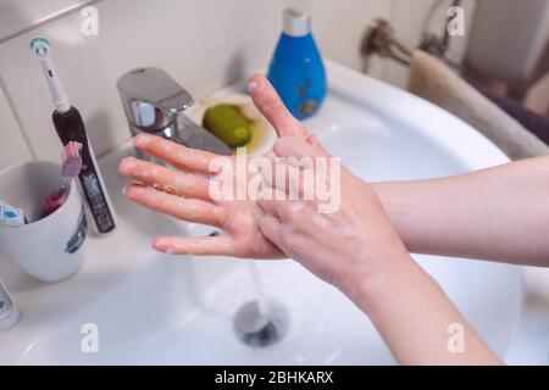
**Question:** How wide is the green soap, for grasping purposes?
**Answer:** 1.9 inches

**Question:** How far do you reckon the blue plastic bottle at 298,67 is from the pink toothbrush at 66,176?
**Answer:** 15.2 inches

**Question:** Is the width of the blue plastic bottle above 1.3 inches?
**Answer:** Yes

